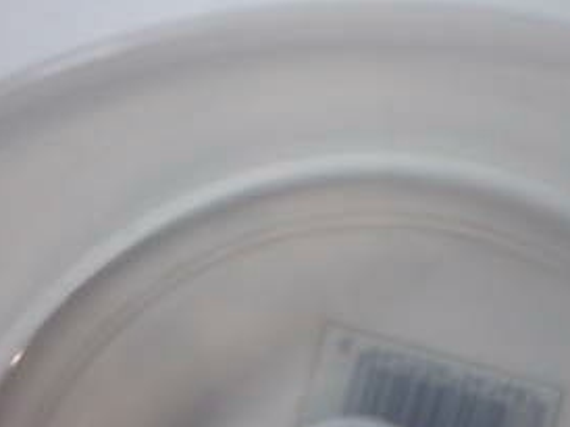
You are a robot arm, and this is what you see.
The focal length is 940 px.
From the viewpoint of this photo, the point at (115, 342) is 15.6 cm away.
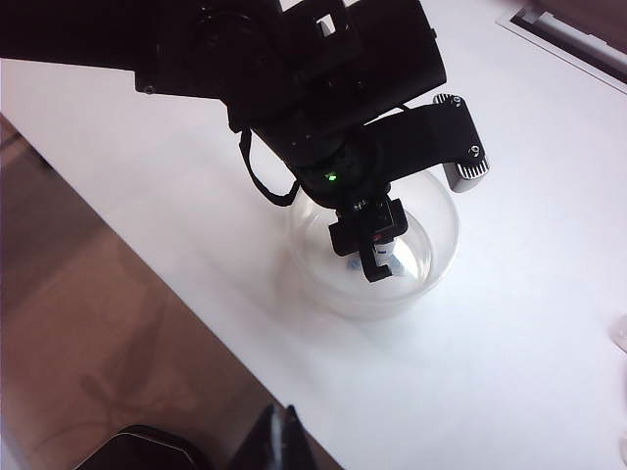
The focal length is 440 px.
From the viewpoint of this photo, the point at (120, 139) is 54.0 cm away.
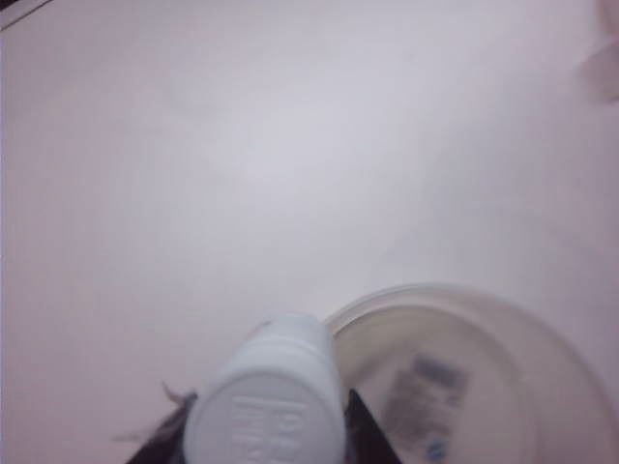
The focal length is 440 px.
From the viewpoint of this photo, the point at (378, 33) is 30.1 cm away.
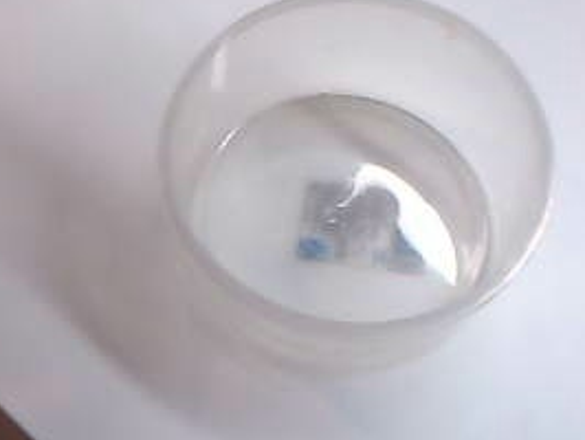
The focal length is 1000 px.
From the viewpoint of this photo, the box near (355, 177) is 47.1 cm away.
